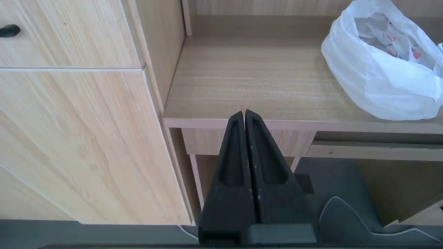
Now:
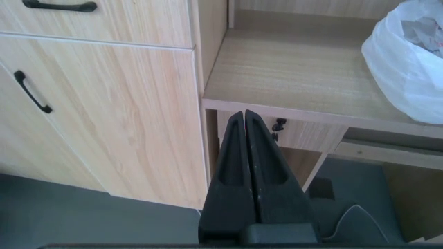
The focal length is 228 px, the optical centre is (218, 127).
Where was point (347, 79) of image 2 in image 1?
[311, 81]
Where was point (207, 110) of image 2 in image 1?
[170, 129]
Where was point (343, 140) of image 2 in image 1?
[313, 142]
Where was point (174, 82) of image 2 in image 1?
[128, 104]
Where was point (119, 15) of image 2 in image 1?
[50, 38]
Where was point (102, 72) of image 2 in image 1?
[43, 100]
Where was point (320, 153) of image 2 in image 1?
[292, 158]
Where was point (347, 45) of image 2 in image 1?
[308, 44]
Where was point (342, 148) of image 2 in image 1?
[313, 150]
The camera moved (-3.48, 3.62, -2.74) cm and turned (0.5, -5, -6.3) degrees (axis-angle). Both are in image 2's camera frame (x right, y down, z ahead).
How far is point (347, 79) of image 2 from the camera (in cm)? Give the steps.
Same point in image 1: (311, 81)
Lens distortion: small
With the camera's turn undone = (311, 81) rotated by (-0.5, 5, 6.3) degrees = (340, 93)
Shift in y = 93 - 79 = 14 px
Pixels from centre = 93 - 127 = -34 px
Depth = (focal length * move down - pixels from centre * move ahead) / shift = (228 * 3.62 - (-34) * (-2.74)) / 14 = (825.36 - 93.16) / 14 = 732.2 / 14 = 52.3 cm
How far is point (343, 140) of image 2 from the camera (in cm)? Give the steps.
Same point in image 1: (313, 142)
Lens distortion: small
With the camera's turn undone = (313, 142) rotated by (-0.5, 5, 6.3) degrees = (335, 157)
Shift in y = 157 - 140 = 17 px
Pixels from centre = 157 - 127 = 30 px
Depth = (focal length * move down - pixels from centre * move ahead) / shift = (228 * 3.62 - 30 * (-2.74)) / 17 = (825.36 - (-82.2)) / 17 = 907.56 / 17 = 53.4 cm
